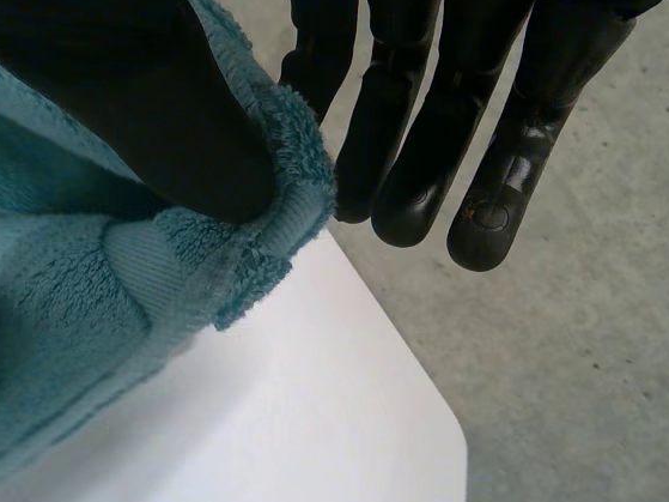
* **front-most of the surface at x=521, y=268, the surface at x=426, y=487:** The surface at x=426, y=487
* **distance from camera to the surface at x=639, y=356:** 63 cm
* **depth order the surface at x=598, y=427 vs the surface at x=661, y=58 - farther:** The surface at x=598, y=427
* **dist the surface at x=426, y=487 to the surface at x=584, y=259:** 36 cm
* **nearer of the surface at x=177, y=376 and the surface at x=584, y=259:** The surface at x=177, y=376
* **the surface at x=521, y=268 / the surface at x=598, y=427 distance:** 25 cm
